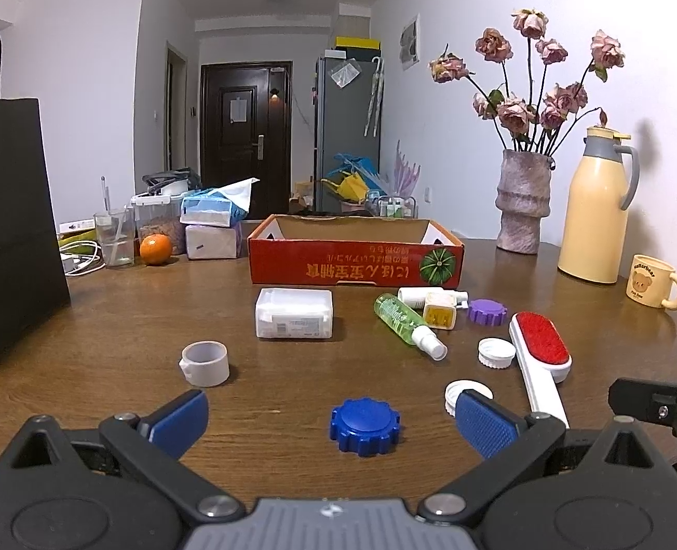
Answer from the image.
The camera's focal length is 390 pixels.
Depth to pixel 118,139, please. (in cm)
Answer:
247.8
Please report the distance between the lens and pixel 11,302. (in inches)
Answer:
14.9
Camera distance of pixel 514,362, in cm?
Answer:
38.4
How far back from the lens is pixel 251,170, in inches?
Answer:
188.9
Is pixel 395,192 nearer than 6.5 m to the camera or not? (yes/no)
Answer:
Yes.
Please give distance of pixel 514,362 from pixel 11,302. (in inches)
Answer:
24.7
